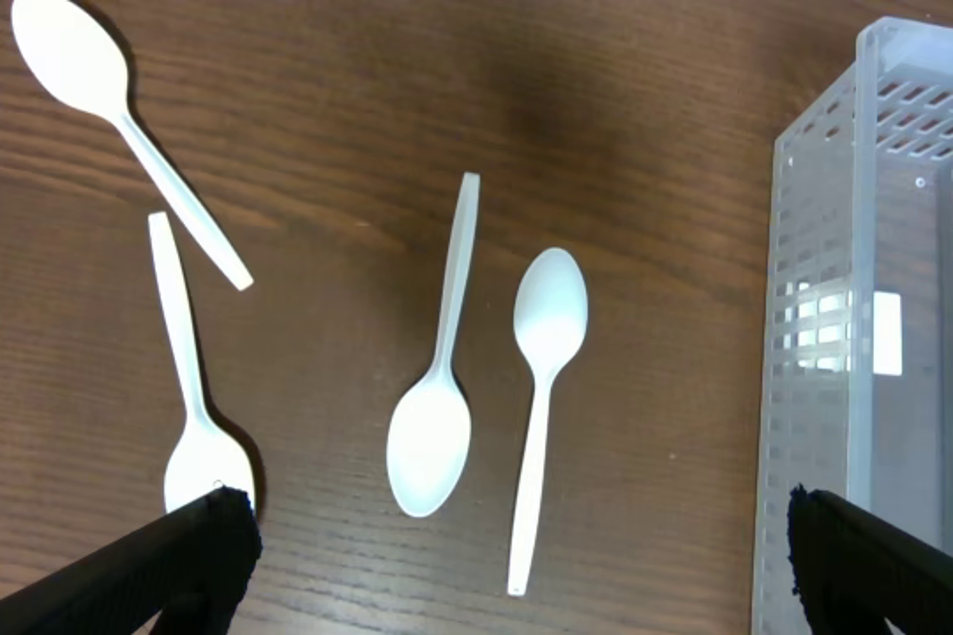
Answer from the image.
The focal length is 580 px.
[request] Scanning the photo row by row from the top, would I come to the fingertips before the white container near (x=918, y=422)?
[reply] no
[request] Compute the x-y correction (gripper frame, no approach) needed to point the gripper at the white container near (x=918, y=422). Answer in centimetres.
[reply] 22 centimetres right / 11 centimetres down
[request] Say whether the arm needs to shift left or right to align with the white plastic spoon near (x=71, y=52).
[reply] left
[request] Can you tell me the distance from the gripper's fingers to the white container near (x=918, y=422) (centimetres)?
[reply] 31 centimetres
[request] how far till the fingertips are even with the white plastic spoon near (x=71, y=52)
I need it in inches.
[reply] 9 inches
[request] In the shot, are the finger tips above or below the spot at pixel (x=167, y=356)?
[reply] below
